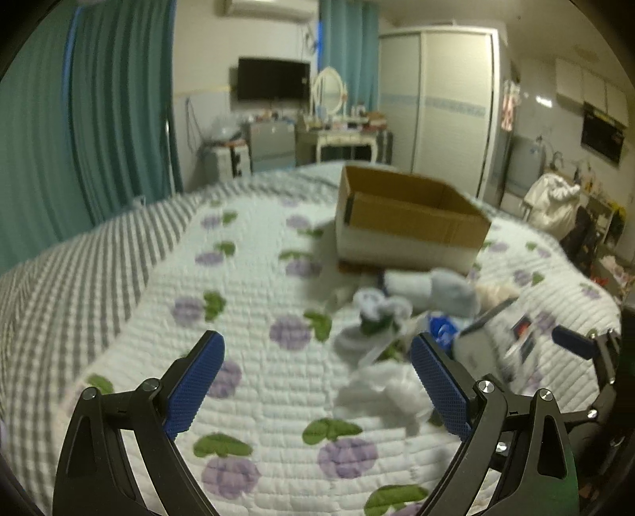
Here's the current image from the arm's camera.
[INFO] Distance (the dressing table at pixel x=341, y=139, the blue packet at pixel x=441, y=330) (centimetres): 223
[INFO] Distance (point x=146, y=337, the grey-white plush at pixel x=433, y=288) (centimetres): 34
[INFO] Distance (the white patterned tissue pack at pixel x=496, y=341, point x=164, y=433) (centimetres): 22
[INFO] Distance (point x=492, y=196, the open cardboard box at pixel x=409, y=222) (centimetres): 276
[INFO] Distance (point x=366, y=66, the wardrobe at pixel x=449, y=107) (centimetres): 109
